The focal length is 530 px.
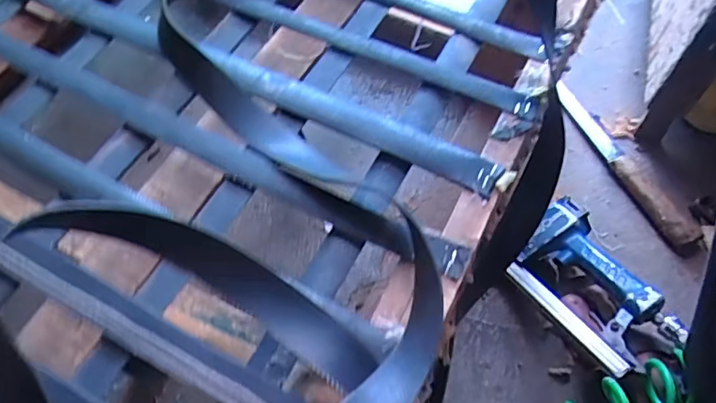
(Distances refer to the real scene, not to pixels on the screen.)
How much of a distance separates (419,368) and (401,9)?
1.027 ft

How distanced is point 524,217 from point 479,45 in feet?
0.49

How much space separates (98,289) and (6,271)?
0.06m

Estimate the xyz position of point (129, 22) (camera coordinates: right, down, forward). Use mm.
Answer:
(-192, -151, 445)

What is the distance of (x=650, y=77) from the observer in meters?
0.71

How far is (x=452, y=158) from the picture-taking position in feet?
1.28

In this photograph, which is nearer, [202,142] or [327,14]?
[202,142]

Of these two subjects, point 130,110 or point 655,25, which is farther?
point 655,25

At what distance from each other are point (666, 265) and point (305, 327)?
1.825 feet

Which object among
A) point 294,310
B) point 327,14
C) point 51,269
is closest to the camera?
point 294,310

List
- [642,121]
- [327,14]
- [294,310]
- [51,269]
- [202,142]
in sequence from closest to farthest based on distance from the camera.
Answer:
[294,310] → [51,269] → [202,142] → [327,14] → [642,121]

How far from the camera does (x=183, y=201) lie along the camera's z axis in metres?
0.49

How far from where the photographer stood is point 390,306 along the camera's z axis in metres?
0.34

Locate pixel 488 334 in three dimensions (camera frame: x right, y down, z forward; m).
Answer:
(0.155, 0.159, 0.629)

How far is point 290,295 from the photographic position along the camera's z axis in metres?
0.30

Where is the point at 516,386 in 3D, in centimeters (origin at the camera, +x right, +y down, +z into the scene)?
(18.2, 21.1, 60.5)

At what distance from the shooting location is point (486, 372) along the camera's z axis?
0.61 metres

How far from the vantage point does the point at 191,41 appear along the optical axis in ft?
1.35

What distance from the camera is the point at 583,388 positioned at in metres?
0.60

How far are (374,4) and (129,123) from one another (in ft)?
0.74

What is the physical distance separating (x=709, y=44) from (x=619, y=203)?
0.22 m

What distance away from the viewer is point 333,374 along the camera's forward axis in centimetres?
28.7
